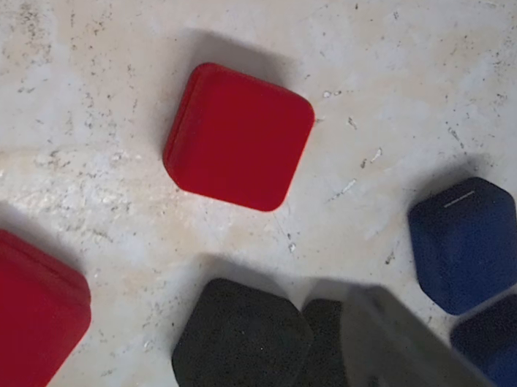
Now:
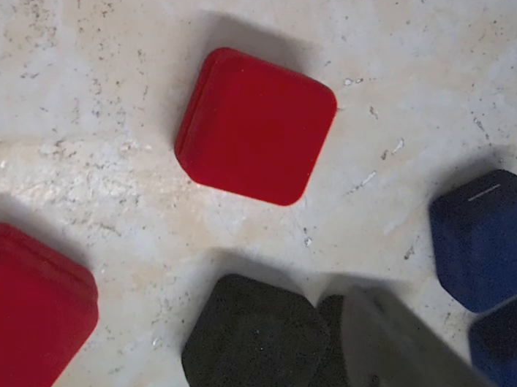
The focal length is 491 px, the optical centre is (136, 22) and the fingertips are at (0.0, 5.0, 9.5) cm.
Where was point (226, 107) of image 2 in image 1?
[210, 119]
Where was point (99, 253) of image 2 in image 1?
[92, 258]
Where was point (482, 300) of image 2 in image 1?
[460, 303]
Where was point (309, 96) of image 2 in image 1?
[290, 108]
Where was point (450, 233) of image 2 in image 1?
[427, 238]
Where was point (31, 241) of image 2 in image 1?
[28, 246]
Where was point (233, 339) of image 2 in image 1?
[220, 342]
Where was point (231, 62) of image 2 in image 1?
[215, 76]
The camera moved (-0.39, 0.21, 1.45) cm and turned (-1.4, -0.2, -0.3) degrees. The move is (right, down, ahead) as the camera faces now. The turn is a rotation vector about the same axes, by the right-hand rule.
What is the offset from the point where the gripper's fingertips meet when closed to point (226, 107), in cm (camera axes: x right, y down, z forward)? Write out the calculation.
Match in image 1: (210, 119)
Lens distortion: small
Without the rotation = (210, 119) rotated by (1.4, 0.2, 0.3) degrees = (211, 107)
Shift in x = 211 - 226 = -15 px
Pixels from centre = 211 - 136 = 75 px
Depth = (focal length * move right - pixels from centre * move ahead) / shift = (491 * (-0.39) - 75 * 1.45) / (-15) = (-191.49 - 108.75) / (-15) = -300.24 / (-15) = 20.0 cm
Right of the camera: about 3.6 cm
Down from the camera: about 3.3 cm
Offset = (right, down, depth) - fingertips = (3.6, 3.3, 20.0) - (0.0, 5.0, 9.5) = (3.6, -1.7, 10.5) cm
Between the fingers? no
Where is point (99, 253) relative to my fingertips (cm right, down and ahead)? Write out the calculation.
Match in image 1: (92, 258)
Lens distortion: small
Without the rotation = (92, 258) rotated by (1.4, 0.2, 0.3) degrees = (93, 243)
Shift in y = 243 - 253 = -10 px
Pixels from centre = 243 - 22 = 221 px
Depth = (focal length * move down - pixels from centre * move ahead) / shift = (491 * 0.21 - 221 * 1.45) / (-10) = (103.11 - 320.45) / (-10) = -217.34 / (-10) = 21.7 cm
Right of the camera: about -1.7 cm
Down from the camera: about 9.6 cm
Offset = (right, down, depth) - fingertips = (-1.7, 9.6, 21.7) - (0.0, 5.0, 9.5) = (-1.7, 4.6, 12.2) cm
Between the fingers? no
